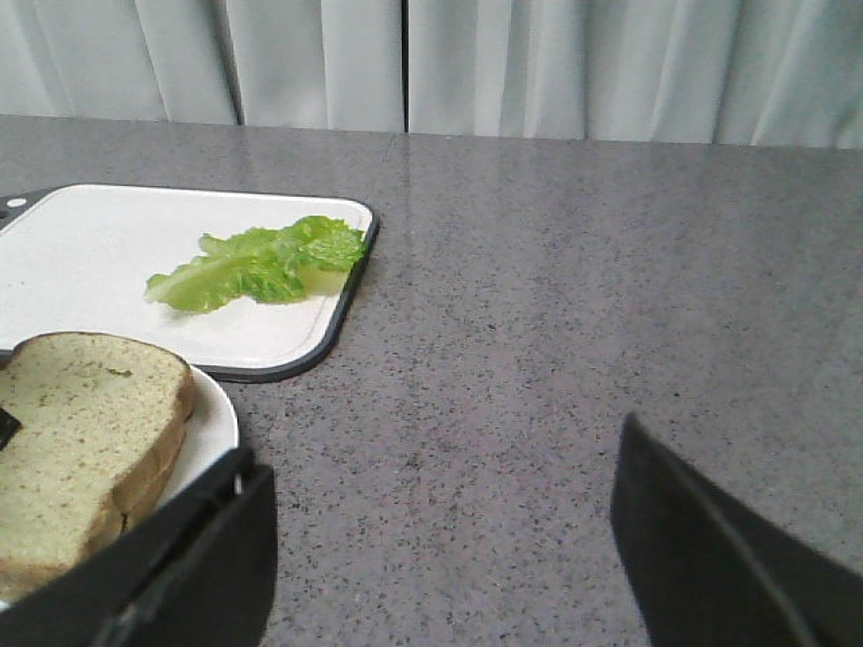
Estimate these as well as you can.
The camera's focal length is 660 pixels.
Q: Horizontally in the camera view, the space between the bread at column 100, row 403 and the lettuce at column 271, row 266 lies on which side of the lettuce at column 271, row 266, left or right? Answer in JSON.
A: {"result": "left"}
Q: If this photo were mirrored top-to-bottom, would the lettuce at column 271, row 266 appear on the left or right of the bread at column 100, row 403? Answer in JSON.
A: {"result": "right"}
